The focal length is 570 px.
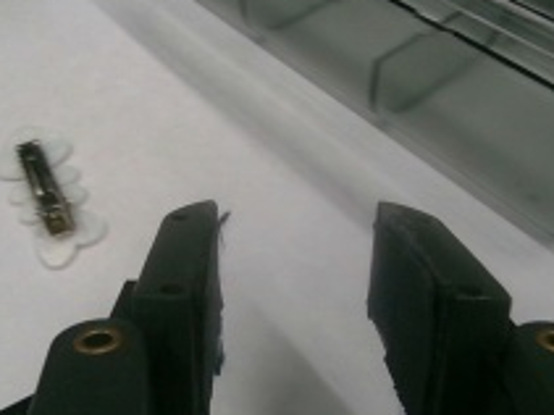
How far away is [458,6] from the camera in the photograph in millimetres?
124

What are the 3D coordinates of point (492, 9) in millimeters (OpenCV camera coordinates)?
(44, -40, 119)

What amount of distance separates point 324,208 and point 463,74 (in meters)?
0.048

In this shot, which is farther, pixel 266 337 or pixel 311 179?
pixel 311 179

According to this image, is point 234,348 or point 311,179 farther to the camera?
point 311,179

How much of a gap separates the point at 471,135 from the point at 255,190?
0.187ft

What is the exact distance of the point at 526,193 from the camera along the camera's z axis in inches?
5.29

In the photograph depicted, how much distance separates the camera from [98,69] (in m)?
0.196

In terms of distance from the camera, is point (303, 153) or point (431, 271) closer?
point (431, 271)

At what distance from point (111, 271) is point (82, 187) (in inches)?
1.25

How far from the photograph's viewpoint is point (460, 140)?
0.142 meters

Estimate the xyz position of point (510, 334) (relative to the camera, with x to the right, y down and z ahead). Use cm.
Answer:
(2.8, 1.6, 7.0)

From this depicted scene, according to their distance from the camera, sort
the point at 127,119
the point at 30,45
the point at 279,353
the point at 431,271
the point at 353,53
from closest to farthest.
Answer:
1. the point at 431,271
2. the point at 279,353
3. the point at 353,53
4. the point at 127,119
5. the point at 30,45

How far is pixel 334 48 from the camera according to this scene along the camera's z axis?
0.163 m

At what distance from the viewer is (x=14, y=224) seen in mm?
153

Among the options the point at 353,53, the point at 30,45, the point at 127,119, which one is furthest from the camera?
the point at 30,45

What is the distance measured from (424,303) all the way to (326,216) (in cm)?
7.8

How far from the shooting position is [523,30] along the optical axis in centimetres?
11.6

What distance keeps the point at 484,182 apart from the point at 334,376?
0.201ft

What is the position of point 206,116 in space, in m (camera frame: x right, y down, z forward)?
(-0.022, -0.028, 0.179)

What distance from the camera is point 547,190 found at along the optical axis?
129 millimetres

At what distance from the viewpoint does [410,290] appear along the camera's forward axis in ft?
0.263
